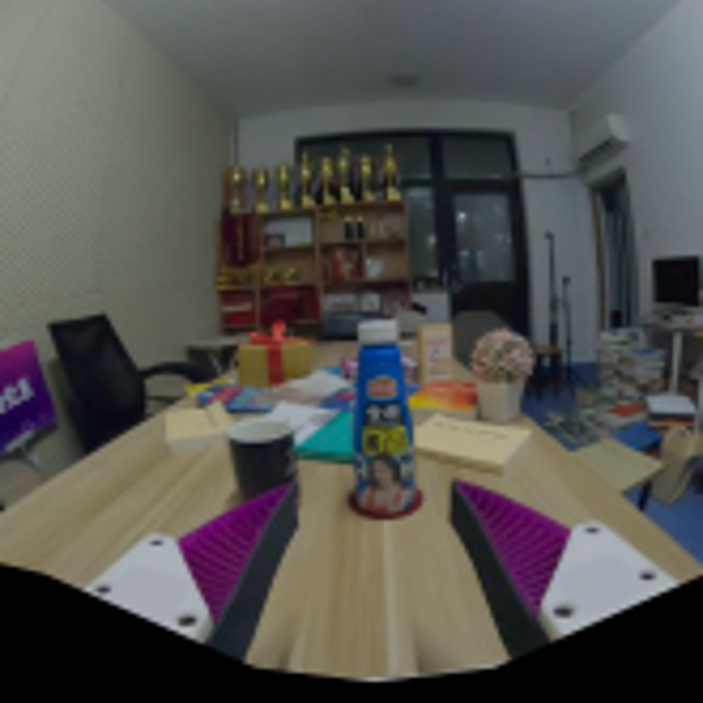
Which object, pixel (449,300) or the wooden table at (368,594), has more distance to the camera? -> Pixel (449,300)
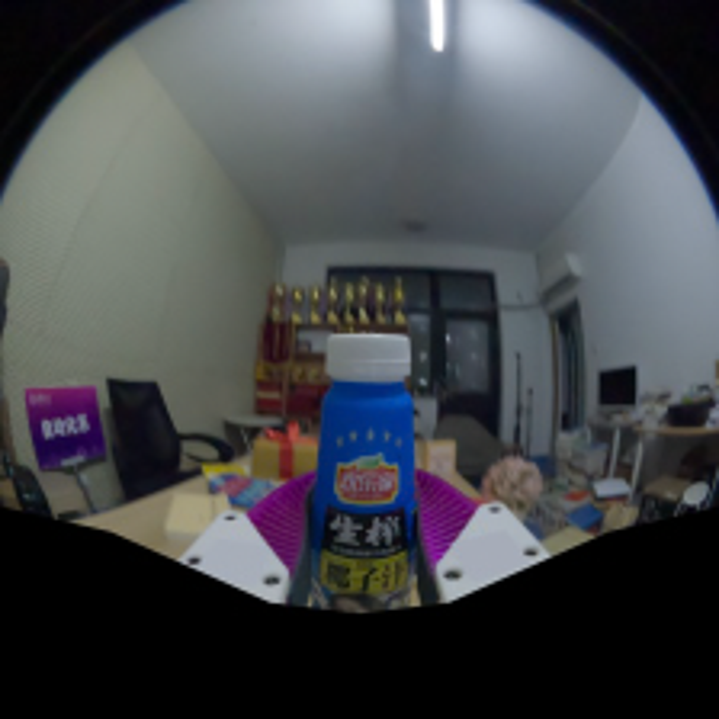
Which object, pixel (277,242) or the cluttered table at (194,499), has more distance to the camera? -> Pixel (277,242)
